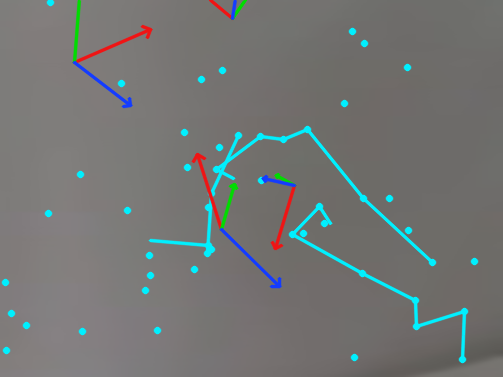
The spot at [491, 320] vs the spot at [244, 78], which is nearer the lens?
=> The spot at [244, 78]
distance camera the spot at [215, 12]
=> 409 millimeters
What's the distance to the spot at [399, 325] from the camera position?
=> 466 millimeters
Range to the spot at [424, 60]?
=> 447 millimeters
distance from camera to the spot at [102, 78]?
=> 397 millimeters
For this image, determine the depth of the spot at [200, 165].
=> 419 millimeters
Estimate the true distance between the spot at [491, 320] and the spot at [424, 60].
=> 145 millimeters
